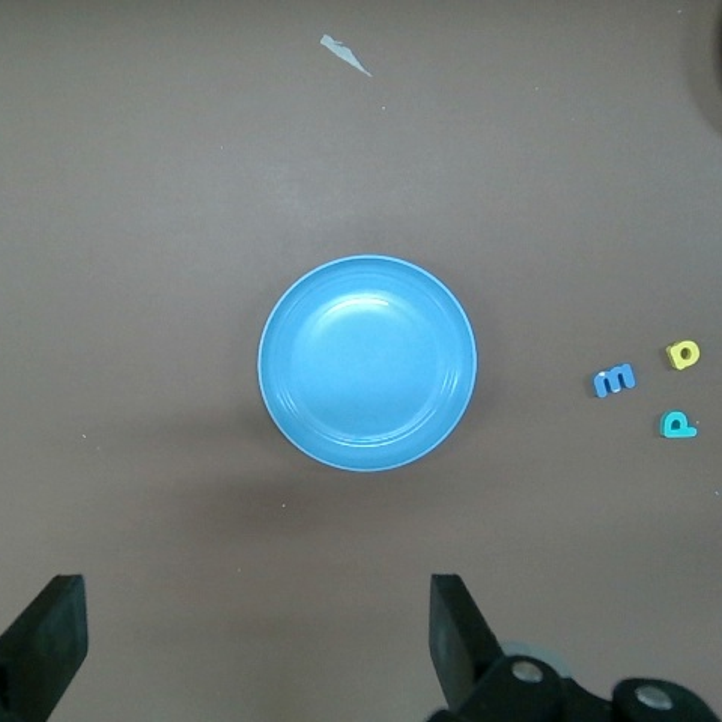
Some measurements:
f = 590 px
Query: narrower than 15 in, the blue plate @ column 367, row 352?
(A) Yes
(B) No
Result: A
